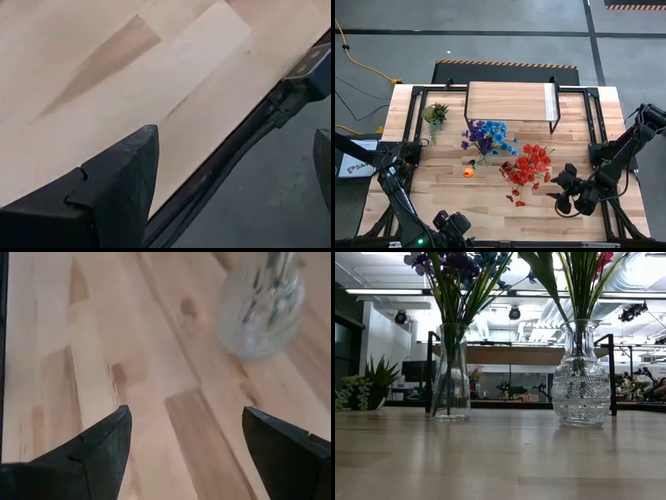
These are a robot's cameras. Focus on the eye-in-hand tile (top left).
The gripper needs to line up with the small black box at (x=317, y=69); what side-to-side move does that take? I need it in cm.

7.5 centimetres to the right

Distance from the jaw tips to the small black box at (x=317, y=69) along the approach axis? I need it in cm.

about 16.0 centimetres

